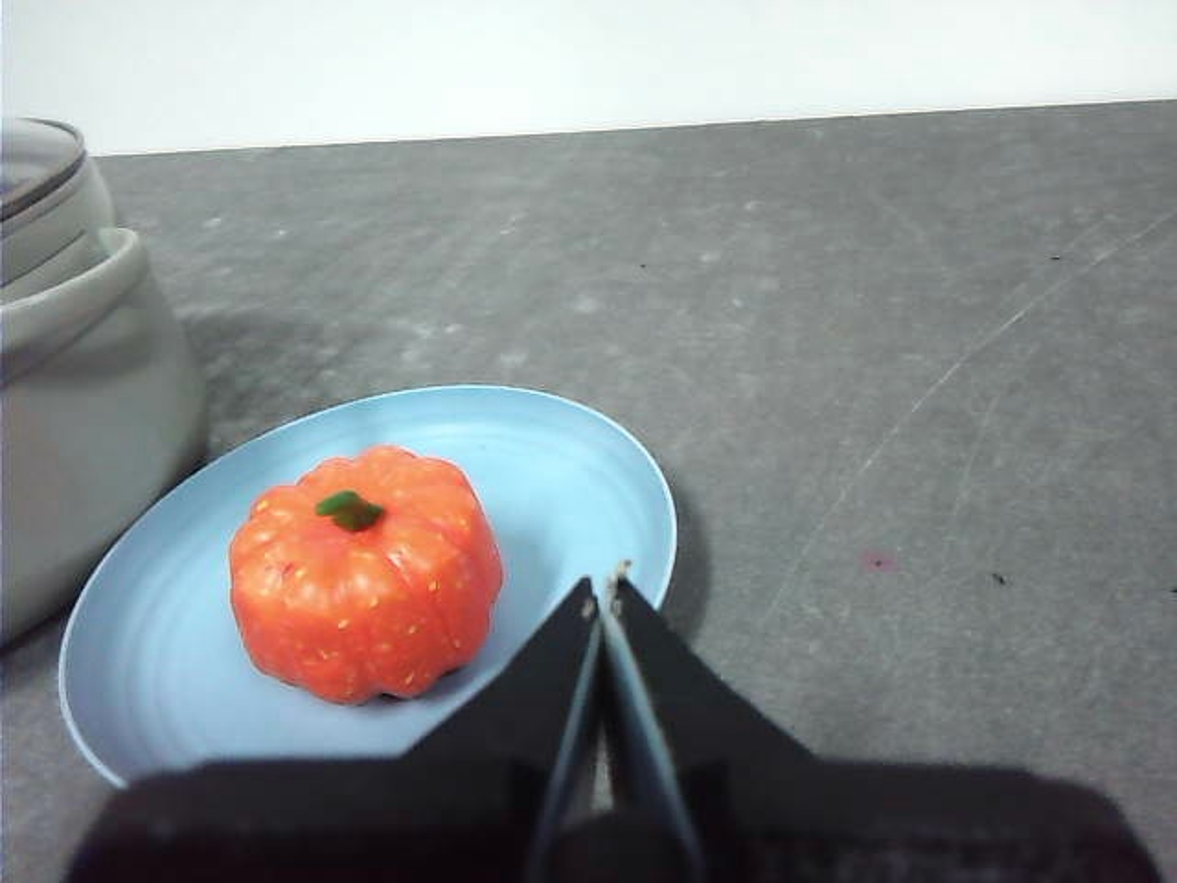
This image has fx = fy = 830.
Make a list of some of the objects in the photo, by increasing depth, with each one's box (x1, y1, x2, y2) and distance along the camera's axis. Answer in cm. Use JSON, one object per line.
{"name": "orange toy pumpkin", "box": [230, 445, 502, 703], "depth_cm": 22.6}
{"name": "light blue plate", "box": [59, 386, 677, 786], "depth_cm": 27.1}
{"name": "gray ceramic pot", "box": [0, 120, 206, 642], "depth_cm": 28.5}

